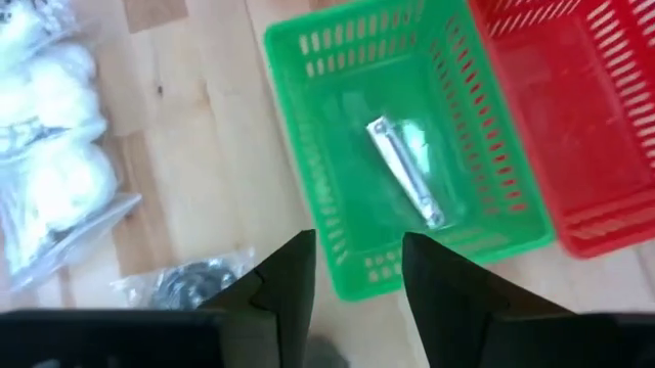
Point (441, 157) sits deeper in the scene than point (443, 263), by 14cm.
The distance between the lens and point (486, 33) is 17cm.
The green basket @ (308, 61) lies at roughly 21cm from the camera.
